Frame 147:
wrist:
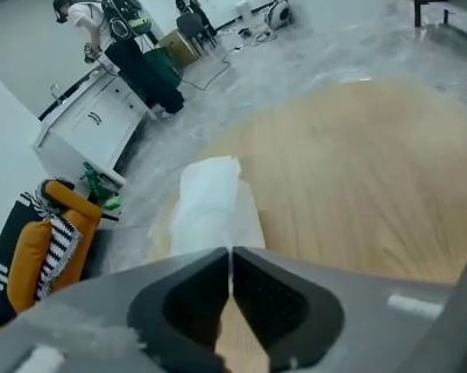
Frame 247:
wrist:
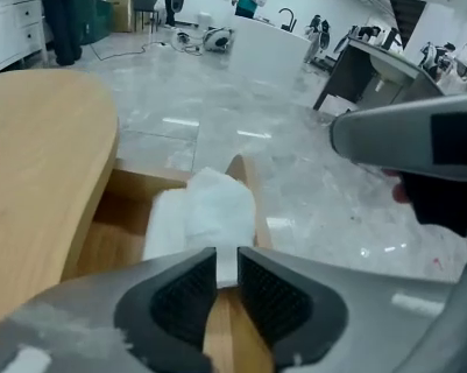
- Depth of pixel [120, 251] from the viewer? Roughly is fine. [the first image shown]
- The camera is 0.9 meters from pixel [120, 251].
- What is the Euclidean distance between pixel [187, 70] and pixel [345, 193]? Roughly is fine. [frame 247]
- About 1.5 meters, straight-line.
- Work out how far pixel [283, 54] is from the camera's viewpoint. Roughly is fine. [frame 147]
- The camera is 1.2 meters from pixel [283, 54].
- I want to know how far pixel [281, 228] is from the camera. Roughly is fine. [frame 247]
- Around 0.6 meters.
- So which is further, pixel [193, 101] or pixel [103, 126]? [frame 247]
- I'd go with pixel [193, 101].
